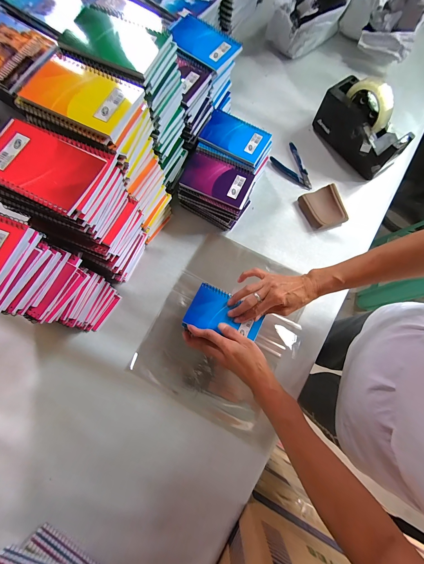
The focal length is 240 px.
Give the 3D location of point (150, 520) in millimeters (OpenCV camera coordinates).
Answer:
(-106, 411, 417)

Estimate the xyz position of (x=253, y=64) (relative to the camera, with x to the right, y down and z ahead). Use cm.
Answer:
(11.2, -58.5, 65.2)

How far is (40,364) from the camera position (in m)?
0.477

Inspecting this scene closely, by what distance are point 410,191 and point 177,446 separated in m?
1.849

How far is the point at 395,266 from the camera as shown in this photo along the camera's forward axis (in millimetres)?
366

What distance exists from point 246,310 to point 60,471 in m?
0.441

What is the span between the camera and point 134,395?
458 millimetres

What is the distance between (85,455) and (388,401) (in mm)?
510

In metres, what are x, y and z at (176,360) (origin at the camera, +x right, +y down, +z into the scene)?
(-0.070, 0.155, 0.482)

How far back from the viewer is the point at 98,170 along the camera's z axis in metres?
0.281

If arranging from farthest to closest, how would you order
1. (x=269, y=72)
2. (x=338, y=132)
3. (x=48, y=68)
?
(x=269, y=72) > (x=338, y=132) > (x=48, y=68)

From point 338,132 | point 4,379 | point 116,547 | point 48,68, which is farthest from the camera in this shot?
point 338,132

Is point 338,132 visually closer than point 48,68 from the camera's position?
No

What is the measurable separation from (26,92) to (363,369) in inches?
23.69

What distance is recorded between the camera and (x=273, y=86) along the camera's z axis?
63.4cm

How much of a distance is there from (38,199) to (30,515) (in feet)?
1.722

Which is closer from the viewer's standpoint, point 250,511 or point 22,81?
point 250,511

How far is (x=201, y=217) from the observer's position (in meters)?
0.547

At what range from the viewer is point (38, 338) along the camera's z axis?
1.597ft

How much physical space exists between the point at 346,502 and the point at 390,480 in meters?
0.111

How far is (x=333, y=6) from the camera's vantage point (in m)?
0.573

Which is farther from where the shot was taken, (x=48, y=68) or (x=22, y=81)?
(x=22, y=81)

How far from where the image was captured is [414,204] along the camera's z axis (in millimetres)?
1485
